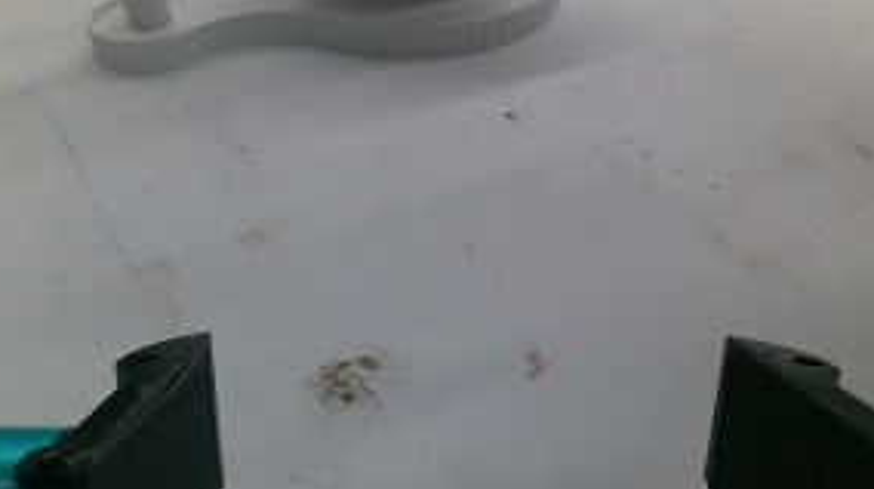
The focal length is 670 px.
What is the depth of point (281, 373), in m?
0.20
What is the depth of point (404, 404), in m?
0.19
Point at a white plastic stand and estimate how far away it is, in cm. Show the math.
Pixel: (158, 32)
Opposite edges: (90, 23), (543, 23)
Size in pixels = 543 - 90 = 453 px
Real size ~ 23.1 cm
Distance = focal length * real size / size in pixels = 670 * 23.1 / 453 = 34.2 cm
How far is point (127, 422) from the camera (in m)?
0.07
